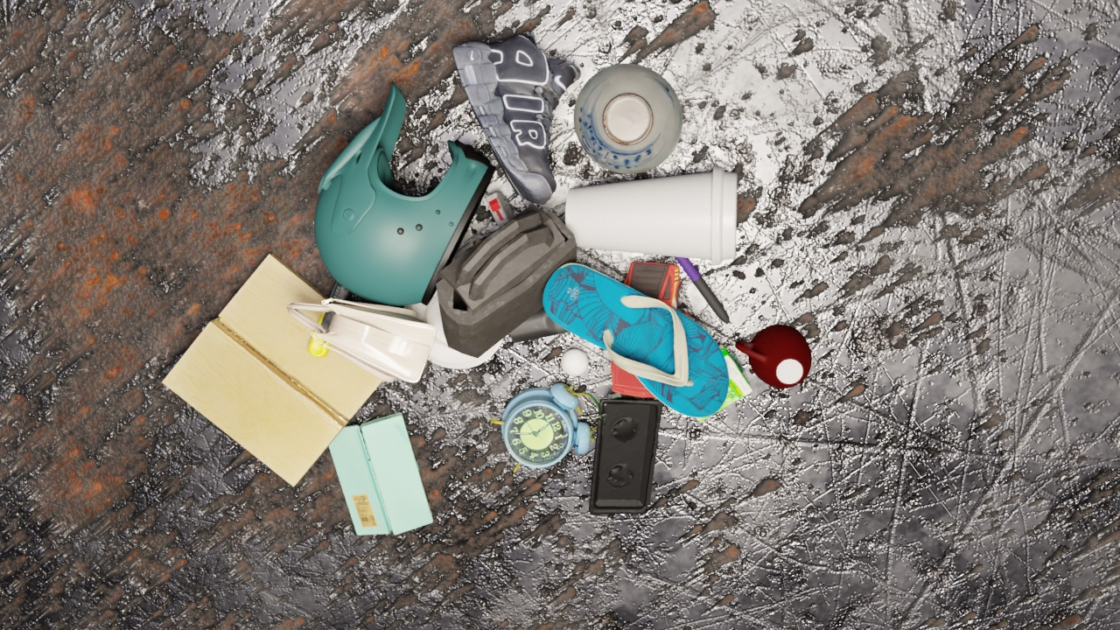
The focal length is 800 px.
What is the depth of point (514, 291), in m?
0.988
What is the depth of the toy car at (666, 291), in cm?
111.8
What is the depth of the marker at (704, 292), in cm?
114.6
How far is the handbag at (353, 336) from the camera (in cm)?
108.8
